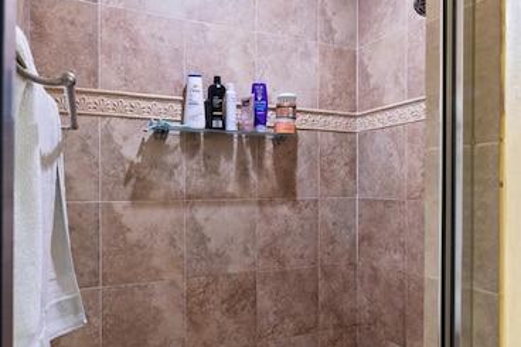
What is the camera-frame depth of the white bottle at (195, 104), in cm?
148.8
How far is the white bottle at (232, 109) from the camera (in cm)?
154.0
